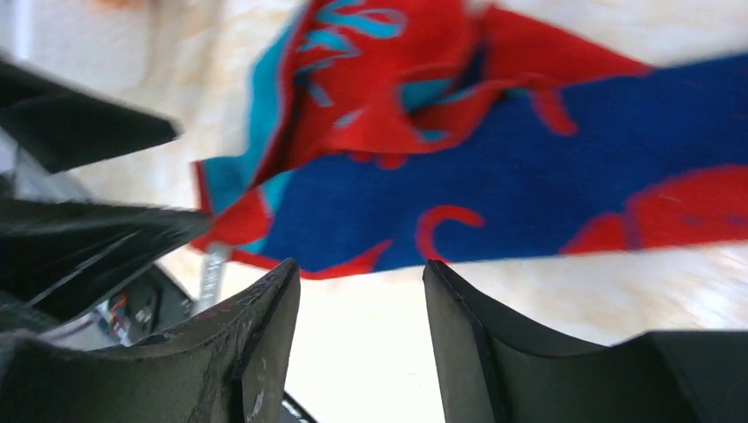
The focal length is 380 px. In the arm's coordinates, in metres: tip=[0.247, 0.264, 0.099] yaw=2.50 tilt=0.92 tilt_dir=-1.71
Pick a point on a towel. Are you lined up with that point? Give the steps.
Towel: at (466, 138)
Where the gripper would land if lowered straight down: (435, 241)
Error right in the image ≈ 0.017 m
Error up in the image ≈ 0.055 m
Image right, in the arm's axes = (cos(yaw), sin(yaw)) = (cos(2.50), sin(2.50)) = (-0.801, 0.598)
Image up, in the arm's axes = (-sin(yaw), cos(yaw)) = (-0.598, -0.801)
Move = error right * image right + error up * image up = 0.017 * (-0.801, 0.598) + 0.055 * (-0.598, -0.801) = (-0.047, -0.034) m
Target = tip + move = (0.247, 0.264) + (-0.047, -0.034) = (0.200, 0.230) m
Distance to move = sqrt((-0.047)^2 + (-0.034)^2) = 0.058 m
Lined up (within 0.02 m)? 0.058 >= 0.02, so no
